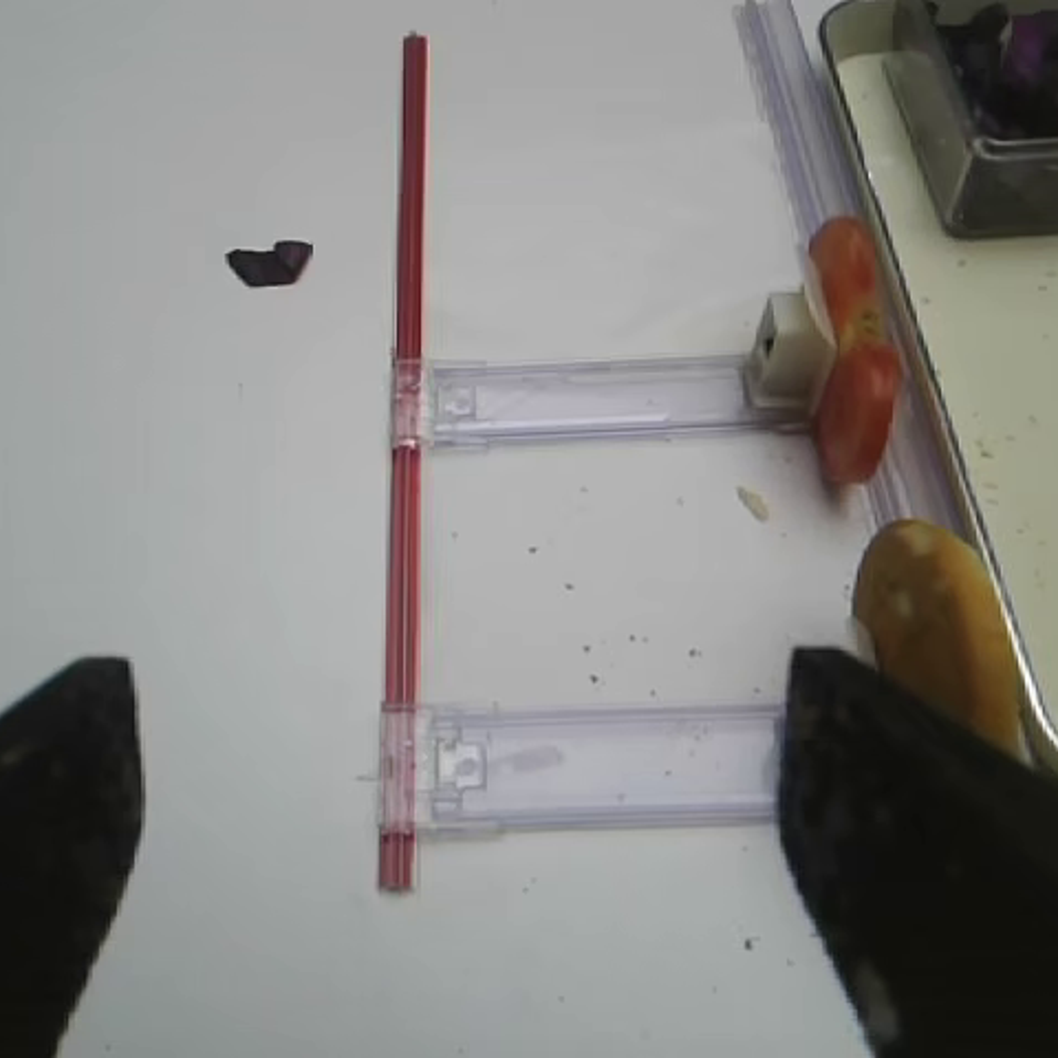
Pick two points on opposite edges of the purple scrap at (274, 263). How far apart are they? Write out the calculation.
Physical size ≈ 3.2 cm
Endpoints: (232, 270), (308, 259)
Apparent size = √((308 − 232)² + (270 − 259)²) = 77 px
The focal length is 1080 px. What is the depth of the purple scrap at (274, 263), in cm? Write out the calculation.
Distance from the camera = focal length × physical size ÷ apparent size = 1080 × 3.2 ÷ 77 = 44.9 cm
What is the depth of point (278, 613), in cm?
36.6
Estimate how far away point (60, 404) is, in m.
0.423
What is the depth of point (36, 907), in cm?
9.7
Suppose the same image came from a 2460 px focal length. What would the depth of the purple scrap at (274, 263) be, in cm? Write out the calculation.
Distance from the camera = focal length × physical size ÷ apparent size = 2460 × 3.2 ÷ 77 = 102.2 cm
